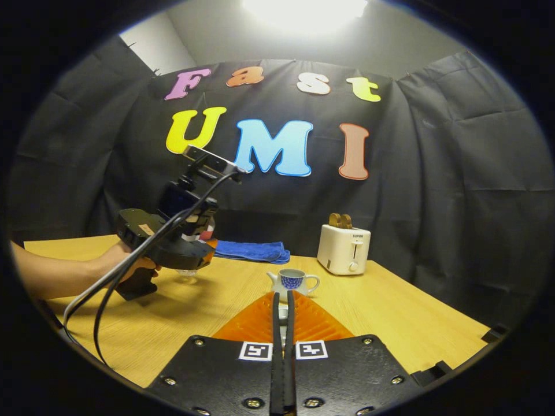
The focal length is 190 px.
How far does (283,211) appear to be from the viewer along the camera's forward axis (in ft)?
2.524

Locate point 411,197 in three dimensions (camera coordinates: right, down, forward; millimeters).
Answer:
(591, -55, 662)

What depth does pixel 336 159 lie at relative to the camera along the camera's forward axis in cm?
76.1

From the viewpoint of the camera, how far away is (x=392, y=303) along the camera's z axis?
29.9cm

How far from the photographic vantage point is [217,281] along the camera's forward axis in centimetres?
40.9

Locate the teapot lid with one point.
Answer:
(284,313)

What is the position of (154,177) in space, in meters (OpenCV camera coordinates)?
(-0.617, -0.177, 0.770)

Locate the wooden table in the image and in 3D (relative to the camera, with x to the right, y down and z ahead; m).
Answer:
[408,323], at (0.232, 0.232, 0.201)

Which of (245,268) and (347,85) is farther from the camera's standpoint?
(347,85)

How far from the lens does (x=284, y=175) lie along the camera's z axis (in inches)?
30.16

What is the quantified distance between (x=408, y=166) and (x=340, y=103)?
1.635 feet

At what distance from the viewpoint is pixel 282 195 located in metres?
0.767

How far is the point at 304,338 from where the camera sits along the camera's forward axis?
73mm

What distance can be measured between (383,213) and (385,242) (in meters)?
0.149

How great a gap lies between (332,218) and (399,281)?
350 millimetres

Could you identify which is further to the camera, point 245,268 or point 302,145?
point 302,145

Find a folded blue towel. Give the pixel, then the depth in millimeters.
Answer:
(251,251), 654 millimeters

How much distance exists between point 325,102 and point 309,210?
63.7 cm

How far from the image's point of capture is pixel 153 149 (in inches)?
29.86
